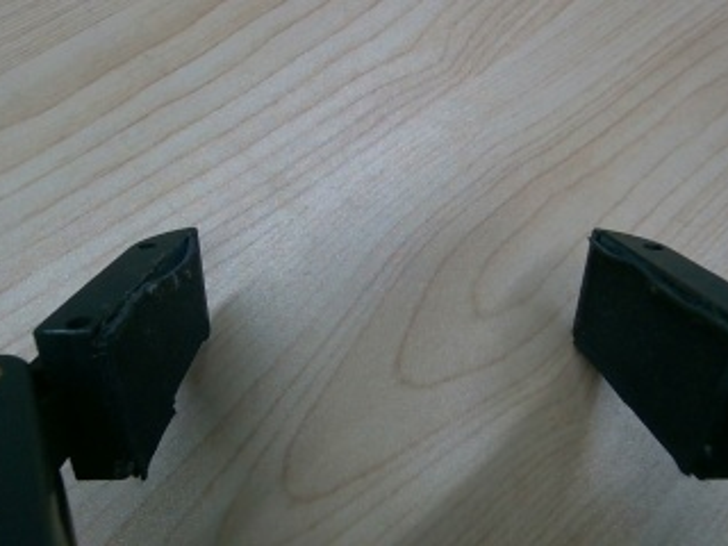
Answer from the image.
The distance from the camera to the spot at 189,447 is 91 millimetres.
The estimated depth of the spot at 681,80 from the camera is 132 millimetres.
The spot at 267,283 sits 105 millimetres from the camera.
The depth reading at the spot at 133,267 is 73 millimetres.
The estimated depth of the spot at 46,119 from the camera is 123 millimetres.
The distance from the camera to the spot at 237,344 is 100 millimetres.
